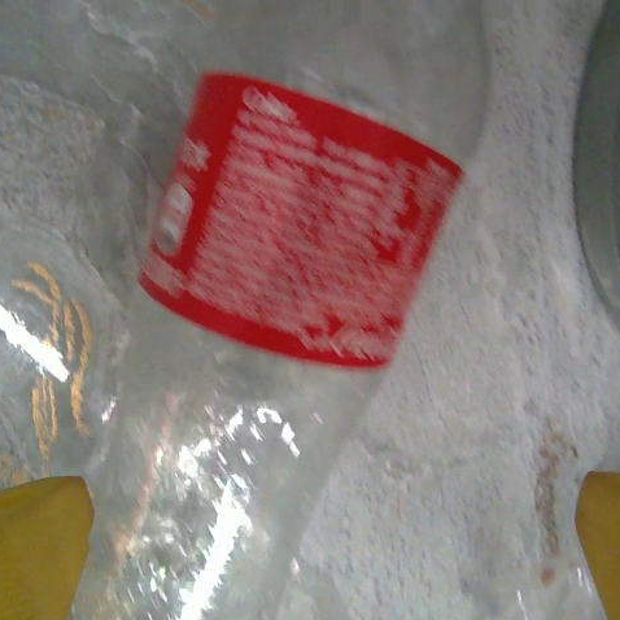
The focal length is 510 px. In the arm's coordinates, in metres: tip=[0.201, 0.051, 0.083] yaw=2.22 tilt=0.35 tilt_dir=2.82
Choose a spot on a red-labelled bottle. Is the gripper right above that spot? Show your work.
Red-labelled bottle: pixel (305, 247)
Where the gripper would land: (264, 366)
Gap right in the image ≈ -0.001 m
Gap up in the image ≈ 0.046 m
Image right, in the arm's axes = (cos(yaw), sin(yaw)) = (cos(2.22), sin(2.22)) = (-0.605, 0.797)
Image up, in the arm's axes = (-sin(yaw), cos(yaw)) = (-0.797, -0.605)
Move = gap right × image right + gap up × image up = -0.001 × (-0.605, 0.797) + 0.046 × (-0.797, -0.605) = (-0.036, -0.029) m
Target = tip + move = (0.201, 0.051) + (-0.036, -0.029) = (0.165, 0.022) m
Distance to move = √((-0.036)² + (-0.029)²) = 0.046 m
Lined up (within 0.02 m)? 0.046 ≥ 0.02, so no
